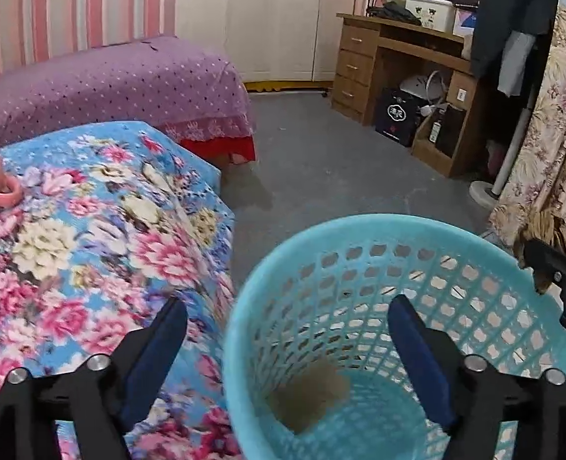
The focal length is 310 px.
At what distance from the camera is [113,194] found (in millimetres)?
241

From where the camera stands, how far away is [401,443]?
28.4 cm

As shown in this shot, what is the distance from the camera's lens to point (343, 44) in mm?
1842

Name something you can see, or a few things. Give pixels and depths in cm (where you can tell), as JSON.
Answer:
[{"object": "turquoise plastic basket", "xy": [386, 243], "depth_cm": 25.1}, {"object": "floral bedspread", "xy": [85, 253], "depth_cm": 18.3}, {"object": "brown cardboard roll", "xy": [311, 396]}]

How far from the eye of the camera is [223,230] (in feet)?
1.203

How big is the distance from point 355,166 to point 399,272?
4.063ft

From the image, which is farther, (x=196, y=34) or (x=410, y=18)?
(x=196, y=34)

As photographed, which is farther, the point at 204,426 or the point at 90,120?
the point at 90,120

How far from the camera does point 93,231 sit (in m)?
0.198

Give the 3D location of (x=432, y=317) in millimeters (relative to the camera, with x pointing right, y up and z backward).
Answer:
(148, -88, -275)

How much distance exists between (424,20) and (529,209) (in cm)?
141.9

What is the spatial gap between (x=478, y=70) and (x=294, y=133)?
1048mm

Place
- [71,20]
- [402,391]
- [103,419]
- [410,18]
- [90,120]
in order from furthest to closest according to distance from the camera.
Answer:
[71,20], [410,18], [90,120], [402,391], [103,419]

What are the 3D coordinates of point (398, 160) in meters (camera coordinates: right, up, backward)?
(0.612, 0.363, -1.540)

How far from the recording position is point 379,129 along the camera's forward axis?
1833 millimetres

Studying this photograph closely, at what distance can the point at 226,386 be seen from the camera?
0.127m

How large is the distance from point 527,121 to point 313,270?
1392 millimetres

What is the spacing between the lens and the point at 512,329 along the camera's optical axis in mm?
206
